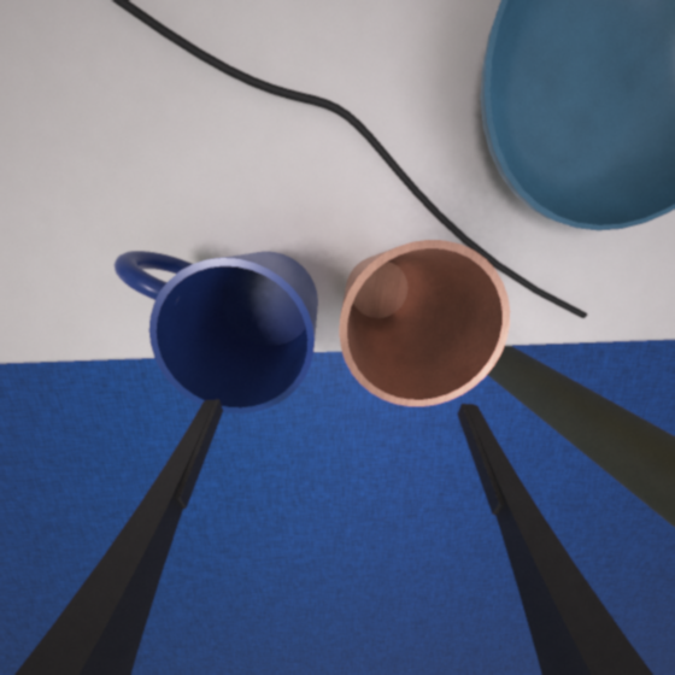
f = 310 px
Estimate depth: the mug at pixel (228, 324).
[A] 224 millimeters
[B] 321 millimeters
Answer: [A] 224 millimeters
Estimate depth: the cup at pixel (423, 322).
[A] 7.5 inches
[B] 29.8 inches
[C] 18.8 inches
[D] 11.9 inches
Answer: [A] 7.5 inches
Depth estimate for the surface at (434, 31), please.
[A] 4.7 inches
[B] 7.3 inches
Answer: [B] 7.3 inches
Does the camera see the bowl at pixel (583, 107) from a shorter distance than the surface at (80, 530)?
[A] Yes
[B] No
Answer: [A] Yes
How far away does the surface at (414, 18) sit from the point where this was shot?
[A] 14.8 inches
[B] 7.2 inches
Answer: [B] 7.2 inches
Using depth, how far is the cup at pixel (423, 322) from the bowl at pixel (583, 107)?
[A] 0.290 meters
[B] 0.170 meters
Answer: [B] 0.170 meters
